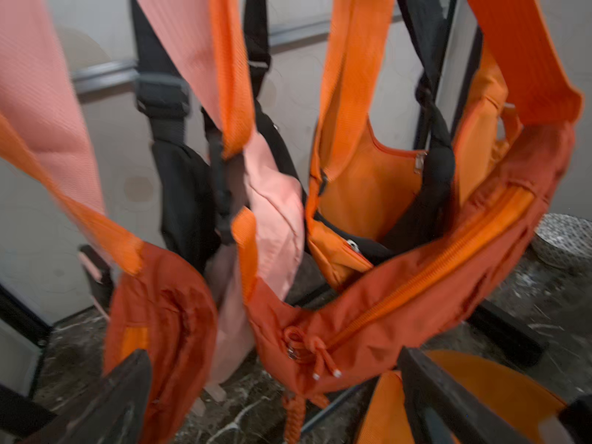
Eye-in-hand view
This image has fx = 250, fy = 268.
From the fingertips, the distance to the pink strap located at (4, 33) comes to 0.191 m.
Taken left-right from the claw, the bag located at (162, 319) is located 0.087 m to the left.
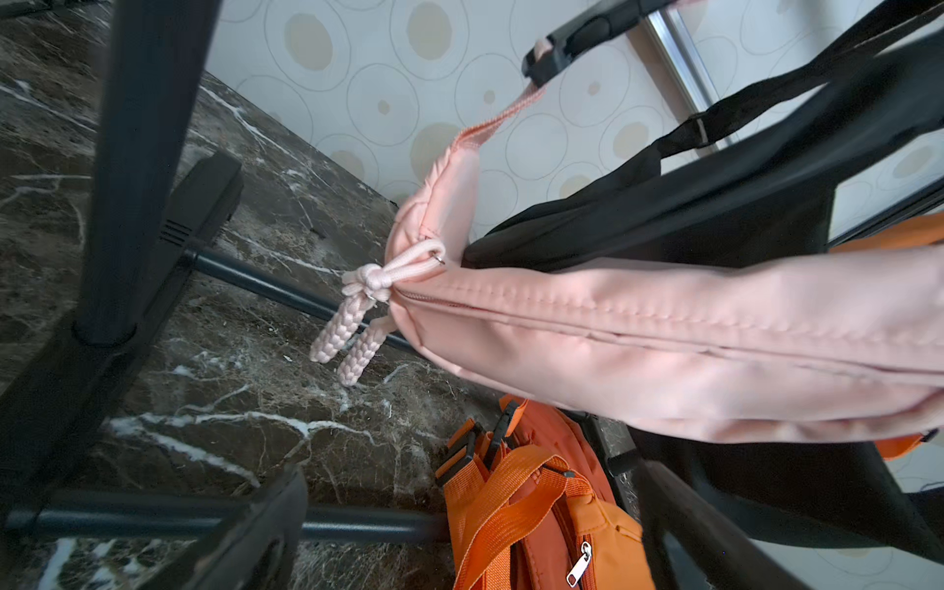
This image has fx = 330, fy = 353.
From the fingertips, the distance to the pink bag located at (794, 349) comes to 0.108 m.
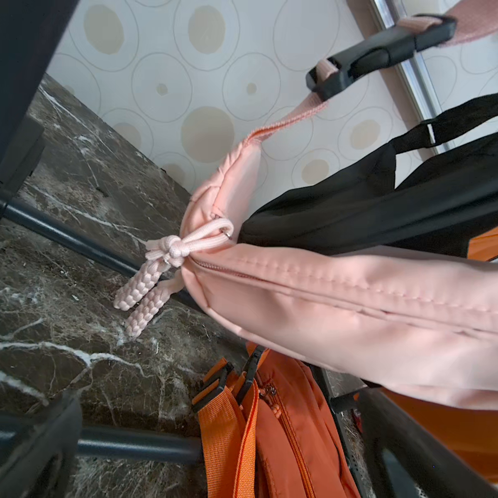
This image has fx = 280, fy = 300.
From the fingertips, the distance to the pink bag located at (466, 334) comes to 0.113 m.
